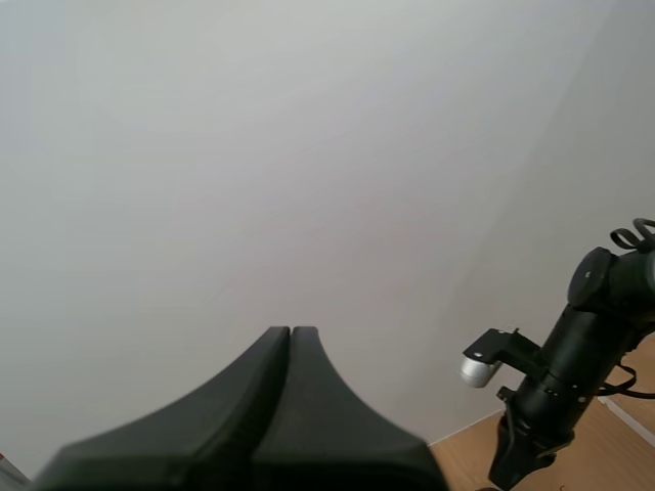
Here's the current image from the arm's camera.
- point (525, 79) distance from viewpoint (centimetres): 48.8
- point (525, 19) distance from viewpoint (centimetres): 46.7
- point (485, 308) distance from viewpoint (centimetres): 57.8
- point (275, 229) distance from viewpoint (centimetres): 50.6
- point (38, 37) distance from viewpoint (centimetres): 42.0
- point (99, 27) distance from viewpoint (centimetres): 42.3
